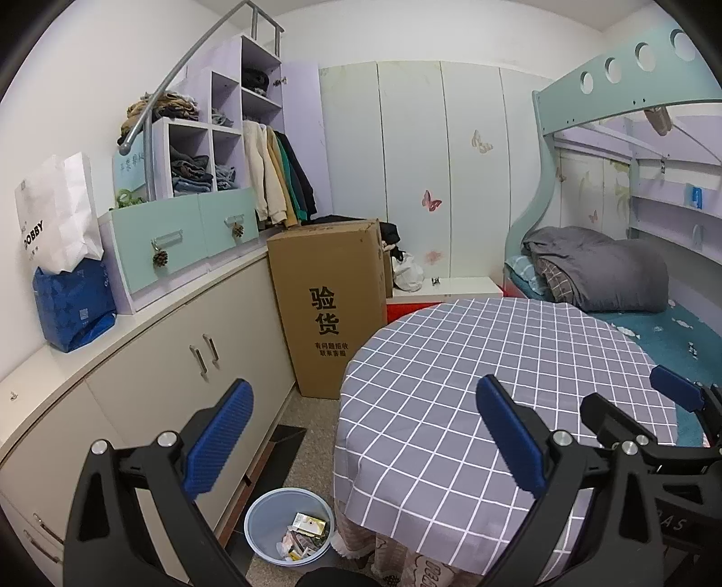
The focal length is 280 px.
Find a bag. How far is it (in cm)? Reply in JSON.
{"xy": [407, 274], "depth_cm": 156.8}
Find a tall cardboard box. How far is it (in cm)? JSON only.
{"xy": [327, 270], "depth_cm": 110.1}
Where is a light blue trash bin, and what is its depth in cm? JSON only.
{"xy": [274, 510], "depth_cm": 59.9}
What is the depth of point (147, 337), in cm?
51.4
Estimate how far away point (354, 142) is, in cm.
152.5
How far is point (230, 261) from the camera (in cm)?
103.1
